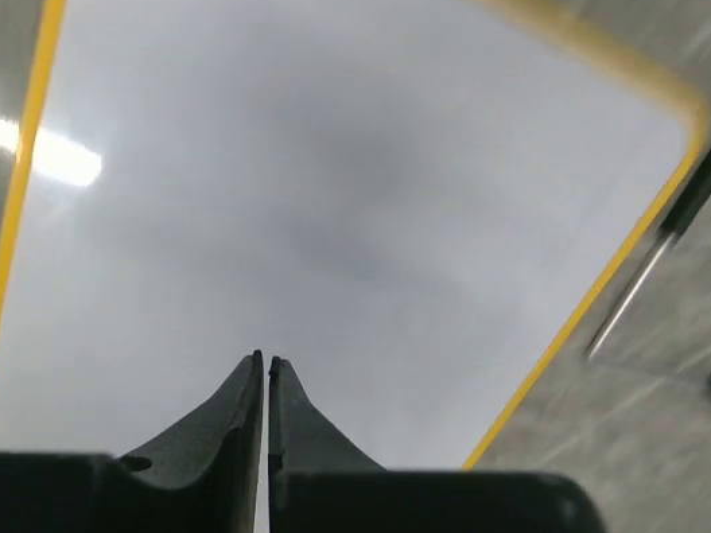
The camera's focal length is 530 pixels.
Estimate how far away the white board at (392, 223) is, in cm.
25.1
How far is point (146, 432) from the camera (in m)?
0.278
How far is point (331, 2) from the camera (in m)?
0.193
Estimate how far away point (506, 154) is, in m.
0.235
